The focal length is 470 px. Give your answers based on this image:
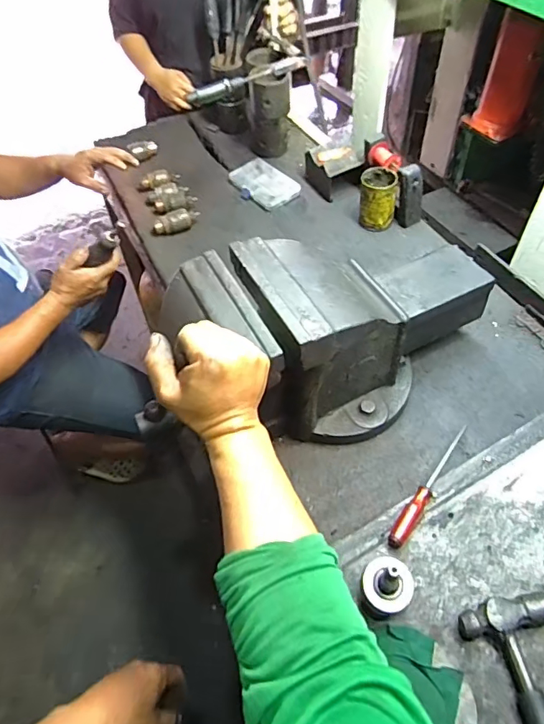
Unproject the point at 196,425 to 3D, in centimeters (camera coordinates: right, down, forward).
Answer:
(-7.0, 6.0, 45.9)

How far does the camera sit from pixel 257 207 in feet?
3.655

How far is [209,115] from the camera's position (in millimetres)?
1343

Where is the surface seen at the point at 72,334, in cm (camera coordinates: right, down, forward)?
(-50.3, -7.2, 125.3)

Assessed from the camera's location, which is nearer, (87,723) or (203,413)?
(203,413)

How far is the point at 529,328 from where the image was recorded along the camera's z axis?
83.8 centimetres

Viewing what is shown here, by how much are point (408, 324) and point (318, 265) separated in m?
0.149

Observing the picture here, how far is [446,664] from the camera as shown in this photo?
52.8 centimetres

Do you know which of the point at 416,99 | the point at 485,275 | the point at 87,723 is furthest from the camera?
the point at 416,99

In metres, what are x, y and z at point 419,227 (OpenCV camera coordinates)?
(0.332, -0.303, 1.027)

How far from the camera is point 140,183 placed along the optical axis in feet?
3.846

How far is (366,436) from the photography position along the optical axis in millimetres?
737

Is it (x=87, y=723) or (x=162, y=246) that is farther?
(x=162, y=246)

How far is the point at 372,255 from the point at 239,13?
0.685 m

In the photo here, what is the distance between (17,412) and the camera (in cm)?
111.9

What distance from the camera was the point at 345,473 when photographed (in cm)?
71.0

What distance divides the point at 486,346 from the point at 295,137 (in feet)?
2.562

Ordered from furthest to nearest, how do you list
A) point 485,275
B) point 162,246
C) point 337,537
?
point 162,246
point 485,275
point 337,537

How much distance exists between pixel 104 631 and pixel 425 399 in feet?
3.861

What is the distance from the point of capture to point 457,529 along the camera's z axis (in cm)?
62.1

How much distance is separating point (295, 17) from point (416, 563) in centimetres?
125.2

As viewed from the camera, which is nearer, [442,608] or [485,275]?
[442,608]

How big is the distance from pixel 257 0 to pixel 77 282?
2.586 ft
